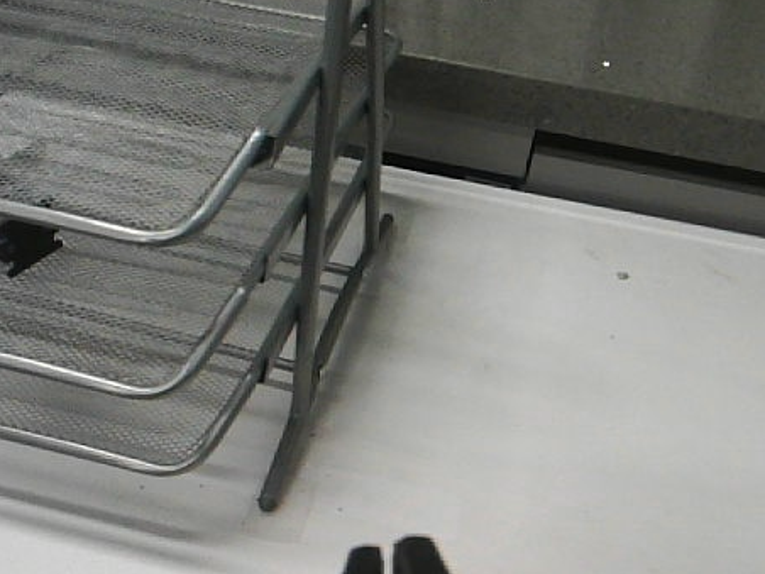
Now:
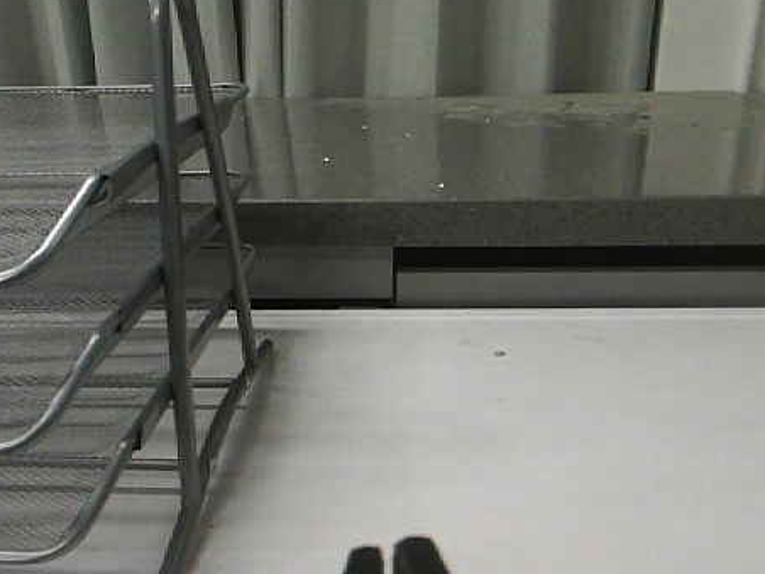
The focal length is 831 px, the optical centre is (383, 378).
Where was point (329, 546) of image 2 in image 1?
[419, 481]
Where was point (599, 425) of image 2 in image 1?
[708, 391]
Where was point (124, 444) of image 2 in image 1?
[249, 376]
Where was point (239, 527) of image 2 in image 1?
[339, 442]
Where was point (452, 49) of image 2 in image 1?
out of view
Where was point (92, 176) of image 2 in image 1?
[259, 134]
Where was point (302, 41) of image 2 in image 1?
out of view
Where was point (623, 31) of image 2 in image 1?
out of view
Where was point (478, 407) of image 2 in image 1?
[588, 341]
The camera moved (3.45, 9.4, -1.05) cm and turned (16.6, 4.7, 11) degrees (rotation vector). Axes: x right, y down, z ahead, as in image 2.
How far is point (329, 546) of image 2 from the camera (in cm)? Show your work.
Match in image 1: (419, 481)
Lens distortion: small
Corrected for the turn = (419, 481) rotated by (-16.6, -4.7, -11) degrees = (396, 737)
Disparity in y = 737 - 546 = 191 px
Pixels from centre = 737 - 378 = 359 px
Depth = (focal length · move down - pixels from centre · move ahead) / disparity = (831 · 9.4 - 359 · (-1.05)) / 191 = (7811.4 - (-376.95)) / 191 = 8188.35 / 191 = 42.9 cm
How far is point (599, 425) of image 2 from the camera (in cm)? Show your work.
Match in image 1: (708, 391)
Lens distortion: small
Corrected for the turn = (708, 391) rotated by (-16.6, -4.7, -11) degrees = (662, 577)
Disparity in y = 577 - 425 = 152 px
Pixels from centre = 577 - 378 = 199 px
Depth = (focal length · move down - pixels from centre · move ahead) / disparity = (831 · 9.4 - 199 · (-1.05)) / 152 = (7811.4 - (-208.95)) / 152 = 8020.35 / 152 = 52.8 cm
